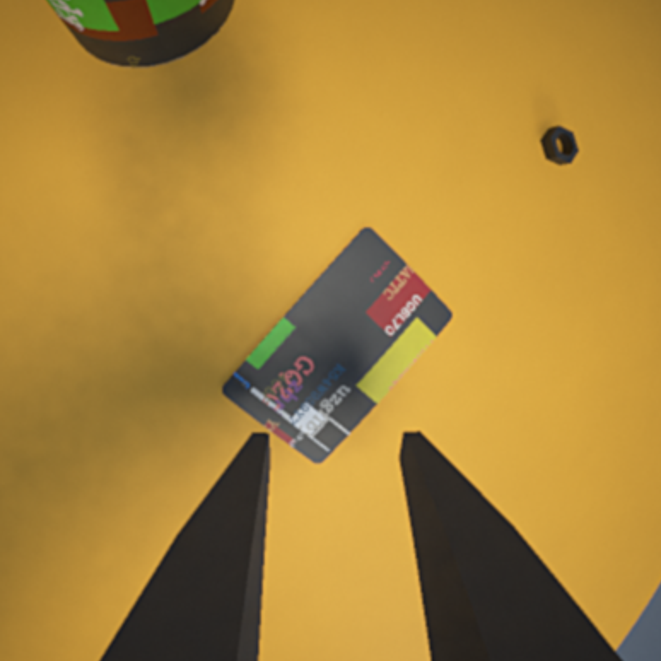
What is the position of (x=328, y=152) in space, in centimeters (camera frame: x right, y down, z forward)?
(0.0, -6.7, 15.6)

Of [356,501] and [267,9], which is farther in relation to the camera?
[356,501]

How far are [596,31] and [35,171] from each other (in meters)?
0.281

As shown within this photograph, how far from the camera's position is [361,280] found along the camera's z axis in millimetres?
168

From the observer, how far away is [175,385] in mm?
160

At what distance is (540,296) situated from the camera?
0.190 m

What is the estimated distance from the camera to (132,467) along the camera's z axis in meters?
0.163

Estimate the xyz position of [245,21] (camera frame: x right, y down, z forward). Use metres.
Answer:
(-0.031, -0.119, 0.138)

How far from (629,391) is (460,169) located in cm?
17.0

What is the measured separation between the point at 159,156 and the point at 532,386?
7.59 inches

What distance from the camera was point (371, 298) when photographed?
170 mm

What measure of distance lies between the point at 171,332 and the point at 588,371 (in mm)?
205

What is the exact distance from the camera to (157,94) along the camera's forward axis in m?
0.137

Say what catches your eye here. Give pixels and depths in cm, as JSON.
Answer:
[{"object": "nut", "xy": [564, 142], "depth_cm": 17.5}, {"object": "card", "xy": [339, 347], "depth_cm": 17.1}]

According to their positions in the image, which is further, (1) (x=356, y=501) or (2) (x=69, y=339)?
(1) (x=356, y=501)

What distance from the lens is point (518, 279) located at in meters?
0.185

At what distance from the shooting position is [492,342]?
0.618 ft
